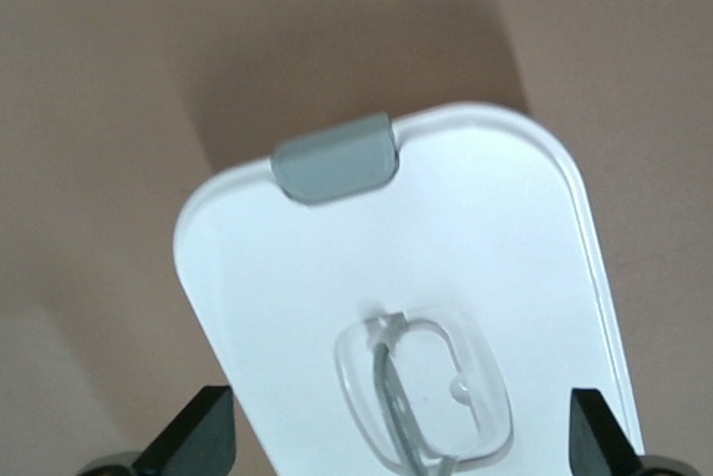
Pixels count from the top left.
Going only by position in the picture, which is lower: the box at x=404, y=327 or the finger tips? the finger tips
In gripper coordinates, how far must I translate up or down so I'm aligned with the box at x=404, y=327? 2.5 centimeters down
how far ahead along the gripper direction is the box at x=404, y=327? 16.6 centimeters
